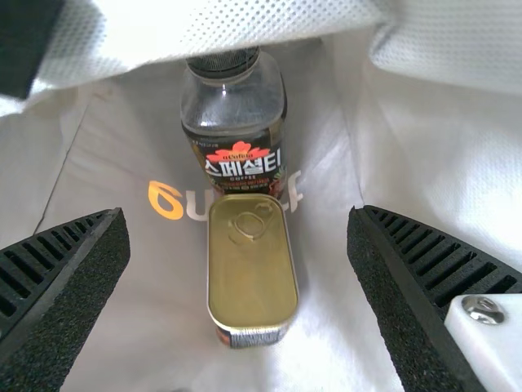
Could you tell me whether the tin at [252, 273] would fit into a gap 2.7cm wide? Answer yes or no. no
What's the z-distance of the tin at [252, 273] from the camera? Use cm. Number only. 20.8
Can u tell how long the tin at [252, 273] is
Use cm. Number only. 10.7
